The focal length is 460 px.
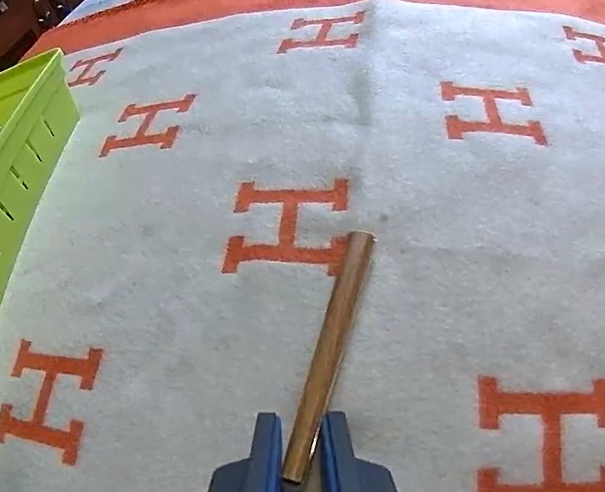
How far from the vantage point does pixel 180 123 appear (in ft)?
0.732

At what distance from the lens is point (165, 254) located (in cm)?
17.2

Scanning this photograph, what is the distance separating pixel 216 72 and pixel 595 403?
242 mm

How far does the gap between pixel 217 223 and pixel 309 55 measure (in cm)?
12.3

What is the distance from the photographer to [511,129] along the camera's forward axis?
0.600 ft

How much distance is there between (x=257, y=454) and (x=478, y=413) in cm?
6.5

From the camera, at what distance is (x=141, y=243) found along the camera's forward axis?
0.585 feet

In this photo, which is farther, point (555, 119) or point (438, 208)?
point (555, 119)

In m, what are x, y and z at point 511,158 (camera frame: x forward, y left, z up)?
(0.173, -0.085, 0.038)

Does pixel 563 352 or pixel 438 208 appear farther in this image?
pixel 438 208

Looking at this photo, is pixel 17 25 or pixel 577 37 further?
pixel 17 25

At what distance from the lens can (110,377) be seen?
0.474 ft

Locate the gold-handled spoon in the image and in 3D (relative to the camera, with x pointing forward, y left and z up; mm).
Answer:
(335, 331), at (136, -10, -26)

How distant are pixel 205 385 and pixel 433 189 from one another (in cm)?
10.9

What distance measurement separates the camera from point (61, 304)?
16.8 centimetres

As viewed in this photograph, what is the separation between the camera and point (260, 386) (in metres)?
0.134

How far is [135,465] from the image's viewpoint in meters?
0.124

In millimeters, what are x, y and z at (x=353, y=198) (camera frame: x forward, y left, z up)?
(172, -19, 18)
